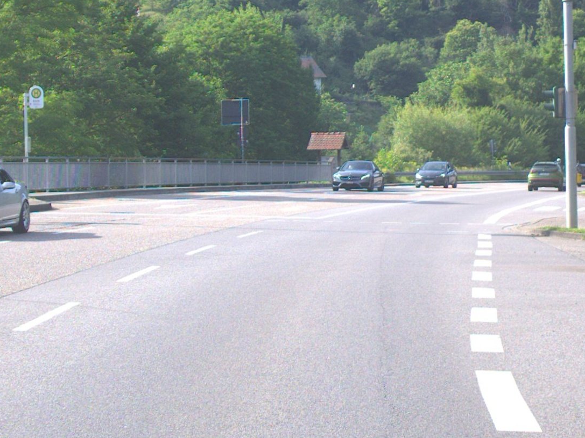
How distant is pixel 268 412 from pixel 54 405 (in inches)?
52.0

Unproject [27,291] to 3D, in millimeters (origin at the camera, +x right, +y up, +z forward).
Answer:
(-2877, -782, 19974)

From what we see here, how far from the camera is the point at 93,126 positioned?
79.3 meters

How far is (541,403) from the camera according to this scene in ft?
39.0

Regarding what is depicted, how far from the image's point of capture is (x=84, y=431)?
403 inches

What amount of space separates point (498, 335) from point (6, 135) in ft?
175

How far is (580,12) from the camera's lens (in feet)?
124

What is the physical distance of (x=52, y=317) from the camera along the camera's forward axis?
56.2ft

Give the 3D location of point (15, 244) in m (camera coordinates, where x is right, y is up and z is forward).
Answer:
(-4.49, -0.42, 29.89)

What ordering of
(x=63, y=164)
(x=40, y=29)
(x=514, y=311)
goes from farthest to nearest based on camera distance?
(x=40, y=29) → (x=63, y=164) → (x=514, y=311)

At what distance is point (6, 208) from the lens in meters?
32.0

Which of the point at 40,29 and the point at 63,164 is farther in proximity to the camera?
the point at 40,29

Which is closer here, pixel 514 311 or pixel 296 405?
pixel 296 405

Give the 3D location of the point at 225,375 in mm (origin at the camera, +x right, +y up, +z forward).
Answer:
(-478, -1103, 13082)

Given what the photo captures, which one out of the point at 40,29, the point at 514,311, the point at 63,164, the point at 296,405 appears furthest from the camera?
the point at 40,29

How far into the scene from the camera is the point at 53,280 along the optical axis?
21876mm

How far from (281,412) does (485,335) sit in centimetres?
567

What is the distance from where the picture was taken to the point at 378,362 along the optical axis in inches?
556

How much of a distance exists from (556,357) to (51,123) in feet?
170

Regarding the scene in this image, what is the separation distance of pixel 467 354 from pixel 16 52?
52.1 m

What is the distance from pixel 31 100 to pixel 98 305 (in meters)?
50.6

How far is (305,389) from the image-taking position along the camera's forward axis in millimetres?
12369
